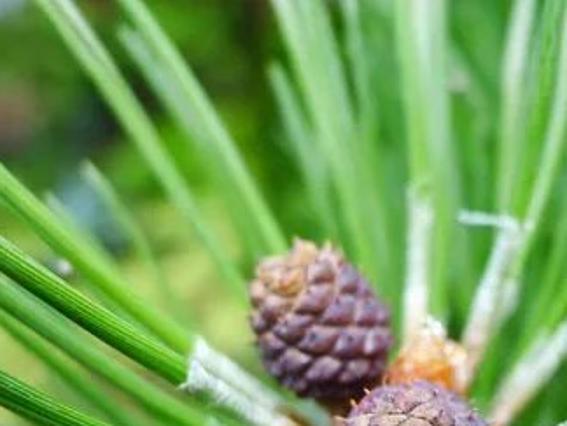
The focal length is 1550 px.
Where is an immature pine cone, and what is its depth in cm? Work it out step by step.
Position in the image: (319, 323)
Opposite edges: (279, 255), (359, 397)
Span in the image = sqrt((359 - 279)^2 + (397 - 255)^2) = 163 px
True span ≈ 1.4 cm
Depth = focal length * true span / span in the image = 1550 * 1.4 / 163 = 13.3 cm
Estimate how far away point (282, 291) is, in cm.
13.2
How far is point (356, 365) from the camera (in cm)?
13.4
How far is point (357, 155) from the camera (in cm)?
14.7
